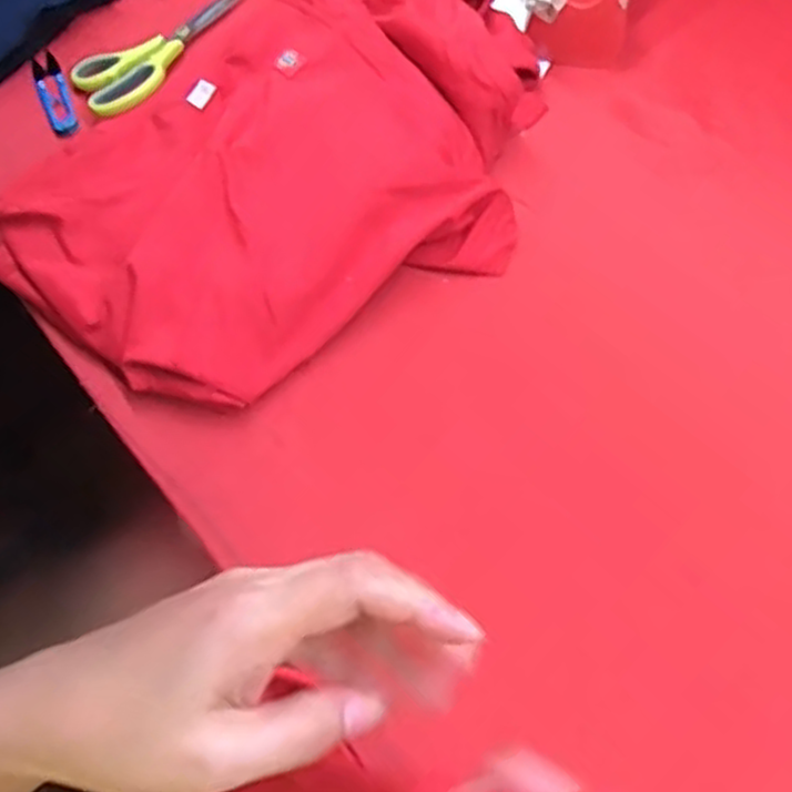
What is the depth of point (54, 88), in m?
0.682
